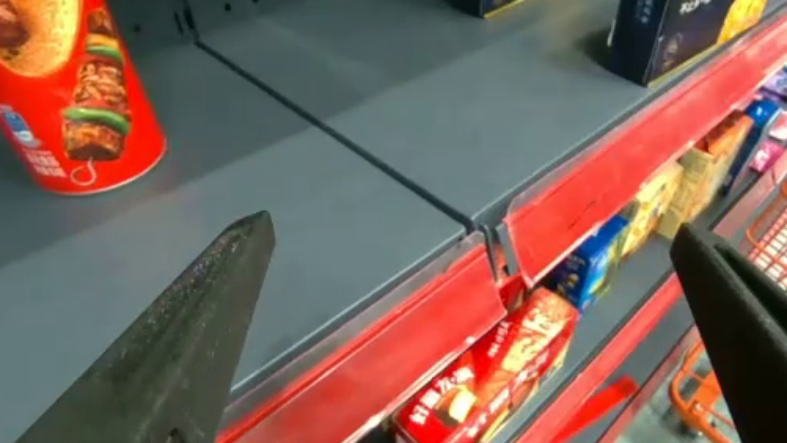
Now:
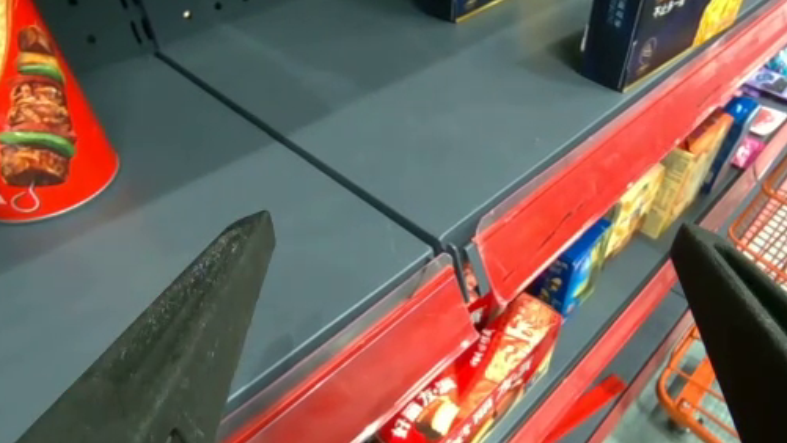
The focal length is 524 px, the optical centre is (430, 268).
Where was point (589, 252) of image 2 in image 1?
[606, 249]
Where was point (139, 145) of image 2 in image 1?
[184, 127]
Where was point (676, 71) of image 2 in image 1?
[700, 67]
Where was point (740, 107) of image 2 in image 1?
[760, 110]
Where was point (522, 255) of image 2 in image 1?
[549, 238]
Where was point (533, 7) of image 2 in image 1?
[560, 3]
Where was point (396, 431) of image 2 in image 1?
[414, 417]
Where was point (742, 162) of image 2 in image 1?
[760, 166]
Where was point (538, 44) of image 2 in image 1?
[565, 39]
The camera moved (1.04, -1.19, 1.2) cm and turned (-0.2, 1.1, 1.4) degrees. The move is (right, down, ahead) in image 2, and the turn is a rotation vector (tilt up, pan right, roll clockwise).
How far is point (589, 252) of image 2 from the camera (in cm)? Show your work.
Same point in image 1: (606, 249)
Lens distortion: small
Without the rotation = (606, 249) rotated by (0.2, -1.1, -1.4) degrees = (594, 243)
Parallax in y = 243 - 252 = -9 px, too small to triangulate
Depth by eye ~ 65.7 cm
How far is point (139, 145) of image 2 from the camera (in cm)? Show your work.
Same point in image 1: (184, 127)
Lens distortion: small
Without the rotation = (184, 127) rotated by (0.2, -1.1, -1.4) degrees = (168, 130)
Parallax in x = 168 - 139 = 29 px
Pixels from centre = 168 - 430 = -262 px
Depth = (focal length * move right - pixels from centre * move ahead) / parallax = (524 * 1.04 - (-262) * 1.2) / 29 = (544.96 - (-314.4)) / 29 = 859.36 / 29 = 29.6 cm
